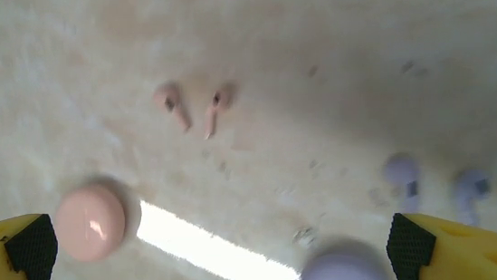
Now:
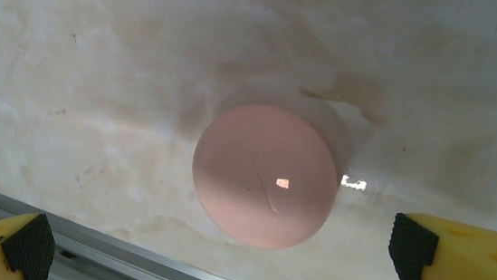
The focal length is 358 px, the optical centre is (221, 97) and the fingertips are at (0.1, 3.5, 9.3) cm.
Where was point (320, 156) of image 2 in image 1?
[118, 214]
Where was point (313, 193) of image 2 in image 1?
[109, 232]
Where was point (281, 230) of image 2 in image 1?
[89, 250]
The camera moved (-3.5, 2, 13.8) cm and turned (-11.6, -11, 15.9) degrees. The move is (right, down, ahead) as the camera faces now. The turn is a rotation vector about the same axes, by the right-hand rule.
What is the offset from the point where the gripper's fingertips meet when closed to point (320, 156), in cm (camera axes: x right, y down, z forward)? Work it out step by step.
Match in image 1: (118, 214)
Lens distortion: small
With the camera's turn undone = (118, 214) rotated by (11.6, 11, -15.9) degrees = (215, 149)
Parallax in x = 215 - 320 = -105 px
Pixels from centre = 215 - 221 = -6 px
Depth = (focal length · move right - pixels from centre · move ahead) / parallax = (358 · (-3.5) - (-6) · 13.8) / (-105) = (-1253 - (-82.8)) / (-105) = -1170.2 / (-105) = 11.1 cm
Right of the camera = (x - centre x) · depth / focal length = (320 - 221) · 11.1 / 358 = 3.1 cm
Down from the camera = (y - centre y) · depth / focal length = (156 - 97) · 11.1 / 358 = 1.8 cm
From the fingertips = (right, down, depth) - fingertips = (3.1, 1.8, 11.1) - (0.1, 3.5, 9.3) = (3.0, -1.7, 1.8) cm
Between the fingers? no
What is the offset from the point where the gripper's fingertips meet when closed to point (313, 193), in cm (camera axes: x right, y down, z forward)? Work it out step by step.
Match in image 1: (109, 232)
Lens distortion: small
With the camera's turn undone = (109, 232) rotated by (11.6, 11, -15.9) degrees = (212, 166)
Parallax in x = 212 - 313 = -101 px
Pixels from centre = 212 - 221 = -9 px
Depth = (focal length · move right - pixels from centre · move ahead) / parallax = (358 · (-3.5) - (-9) · 13.8) / (-101) = (-1253 - (-124.2)) / (-101) = -1128.8 / (-101) = 11.2 cm
Right of the camera = (x - centre x) · depth / focal length = (313 - 221) · 11.2 / 358 = 2.9 cm
Down from the camera = (y - centre y) · depth / focal length = (193 - 97) · 11.2 / 358 = 3.0 cm
From the fingertips = (right, down, depth) - fingertips = (2.9, 3.0, 11.2) - (0.1, 3.5, 9.3) = (2.8, -0.5, 1.9) cm
Between the fingers? no
